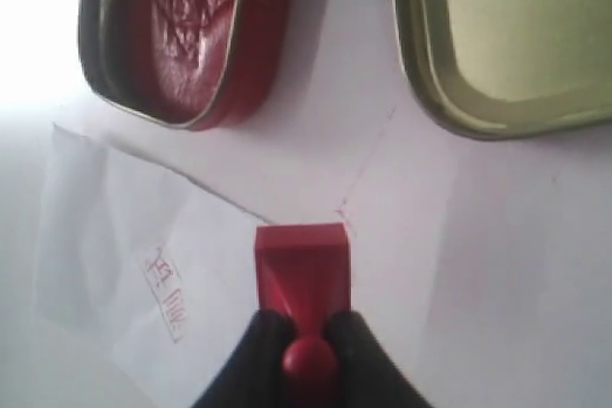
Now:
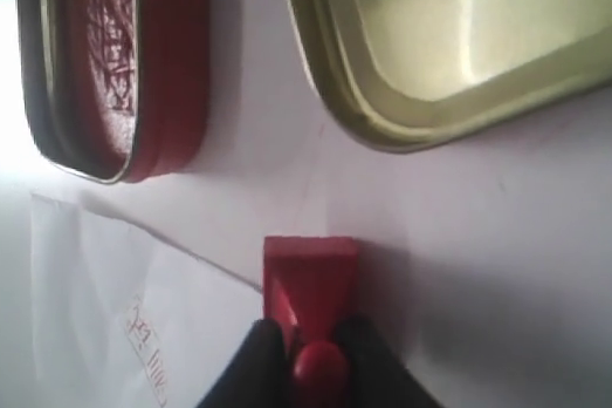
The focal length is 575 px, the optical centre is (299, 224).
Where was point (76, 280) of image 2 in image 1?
[93, 215]
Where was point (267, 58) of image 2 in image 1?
[347, 37]
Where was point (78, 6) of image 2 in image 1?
out of view
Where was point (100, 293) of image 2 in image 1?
[119, 231]
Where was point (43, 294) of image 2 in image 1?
[49, 225]
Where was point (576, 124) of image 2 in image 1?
out of view
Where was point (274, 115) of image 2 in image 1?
[345, 90]
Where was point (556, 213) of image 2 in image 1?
[599, 209]
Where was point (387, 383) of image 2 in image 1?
on the gripper
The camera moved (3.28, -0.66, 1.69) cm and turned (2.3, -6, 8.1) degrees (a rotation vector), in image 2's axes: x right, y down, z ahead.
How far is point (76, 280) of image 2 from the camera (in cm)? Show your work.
Match in image 1: (93, 215)
Lens distortion: small
With the camera's turn undone = (93, 215) rotated by (-2.3, 6, -8.1) degrees = (161, 262)
Disparity in x = 161 - 76 = 85 px
Pixels from centre = 161 - 299 = -138 px
Depth = (focal length * move right - pixels from centre * move ahead) / disparity = (575 * 3.28 - (-138) * 1.69) / 85 = (1886 - (-233.22)) / 85 = 2119.22 / 85 = 24.9 cm
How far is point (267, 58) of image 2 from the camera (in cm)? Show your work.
Match in image 1: (347, 37)
Lens distortion: small
With the camera's turn undone = (347, 37) rotated by (-2.3, 6, -8.1) degrees = (382, 51)
Disparity in x = 382 - 267 = 115 px
Pixels from centre = 382 - 299 = 83 px
Depth = (focal length * move right - pixels from centre * move ahead) / disparity = (575 * 3.28 - 83 * 1.69) / 115 = (1886 - 140.27) / 115 = 1745.73 / 115 = 15.2 cm
